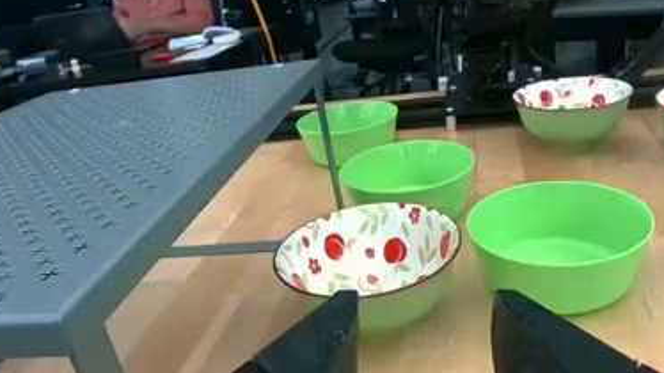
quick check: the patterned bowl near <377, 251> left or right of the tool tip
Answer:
left
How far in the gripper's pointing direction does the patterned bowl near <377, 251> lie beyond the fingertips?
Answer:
about 29.6 cm
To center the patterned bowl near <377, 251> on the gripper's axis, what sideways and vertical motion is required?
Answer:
left by 1.0 cm; down by 11.4 cm
